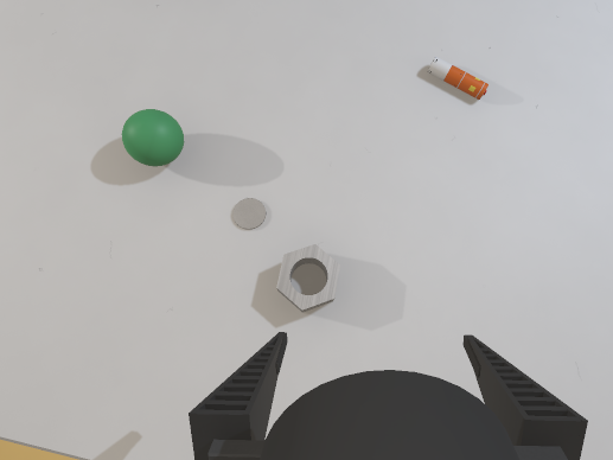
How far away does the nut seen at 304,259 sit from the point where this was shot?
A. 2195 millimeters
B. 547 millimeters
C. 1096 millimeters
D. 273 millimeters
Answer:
D. 273 millimeters
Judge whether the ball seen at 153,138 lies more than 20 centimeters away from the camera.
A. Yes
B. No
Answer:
A. Yes
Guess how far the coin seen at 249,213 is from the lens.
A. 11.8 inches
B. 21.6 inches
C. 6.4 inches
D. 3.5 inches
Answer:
A. 11.8 inches
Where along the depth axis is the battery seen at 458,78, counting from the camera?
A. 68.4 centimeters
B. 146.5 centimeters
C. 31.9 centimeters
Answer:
C. 31.9 centimeters
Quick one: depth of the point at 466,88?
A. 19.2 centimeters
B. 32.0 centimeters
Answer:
B. 32.0 centimeters
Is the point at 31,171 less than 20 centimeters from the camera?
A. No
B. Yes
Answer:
A. No
